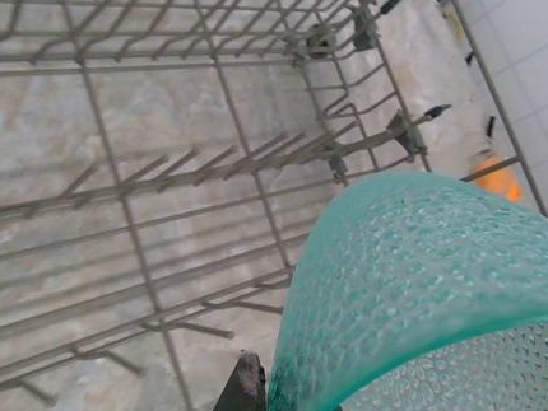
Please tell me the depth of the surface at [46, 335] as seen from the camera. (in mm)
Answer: 313 mm
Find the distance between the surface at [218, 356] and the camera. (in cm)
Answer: 36.9 cm
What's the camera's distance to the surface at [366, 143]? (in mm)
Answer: 471 mm
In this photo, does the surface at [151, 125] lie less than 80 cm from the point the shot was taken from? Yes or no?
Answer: yes
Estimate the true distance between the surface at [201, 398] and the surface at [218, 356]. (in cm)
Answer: 3.2 cm
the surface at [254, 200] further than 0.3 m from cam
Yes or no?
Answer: yes
